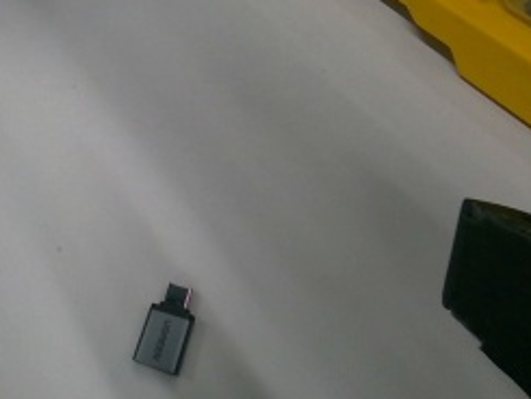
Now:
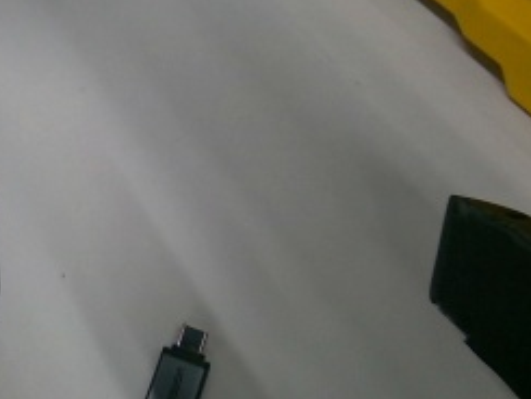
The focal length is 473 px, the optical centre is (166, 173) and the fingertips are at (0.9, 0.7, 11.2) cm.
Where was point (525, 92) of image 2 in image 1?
[473, 69]
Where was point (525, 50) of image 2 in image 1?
[469, 32]
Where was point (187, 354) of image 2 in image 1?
[173, 309]
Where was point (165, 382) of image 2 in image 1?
[154, 333]
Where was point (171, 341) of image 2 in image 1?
[159, 298]
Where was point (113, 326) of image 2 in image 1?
[105, 290]
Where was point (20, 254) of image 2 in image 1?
[18, 233]
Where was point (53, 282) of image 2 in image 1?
[48, 255]
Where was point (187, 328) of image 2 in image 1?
[172, 286]
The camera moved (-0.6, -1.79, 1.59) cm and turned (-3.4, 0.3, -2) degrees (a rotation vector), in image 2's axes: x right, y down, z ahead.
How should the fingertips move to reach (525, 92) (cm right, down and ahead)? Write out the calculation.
Match in image 1: (473, 69)
Lens distortion: small
Corrected for the turn = (473, 69) rotated by (3.4, -0.3, 2) degrees = (478, 51)
Parallax in x = 478 − 525 = -47 px
Pixels from centre = 478 − 166 = 312 px
Depth = (focal length × move right − pixels from centre × move ahead) / parallax = (473 × (-0.6) − 312 × 1.59) / (-47) = (-283.8 − 496.08) / (-47) = -779.88 / (-47) = 16.6 cm
Right of the camera ≈ 12.8 cm
Down from the camera ≈ -2.9 cm
From the fingertips = (right, down, depth) − fingertips = (12.8, -2.9, 16.6) − (0.9, 0.7, 11.2) = (11.9, -3.6, 5.4) cm
Would the fingertips close on that exact spot? no
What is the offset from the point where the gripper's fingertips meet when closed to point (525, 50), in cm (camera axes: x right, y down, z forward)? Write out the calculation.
Match in image 1: (469, 32)
Lens distortion: small
Corrected for the turn = (469, 32) rotated by (3.4, -0.3, 2) degrees = (477, 12)
Parallax in x = 477 − 525 = -48 px
Pixels from centre = 477 − 166 = 311 px
Depth = (focal length × move right − pixels from centre × move ahead) / parallax = (473 × (-0.6) − 311 × 1.59) / (-48) = (-283.8 − 494.49) / (-48) = -778.29 / (-48) = 16.2 cm
Right of the camera ≈ 12.5 cm
Down from the camera ≈ -4.2 cm
From the fingertips = (right, down, depth) − fingertips = (12.5, -4.2, 16.2) − (0.9, 0.7, 11.2) = (11.6, -4.9, 5.0) cm
Would the fingertips close on that exact spot? no
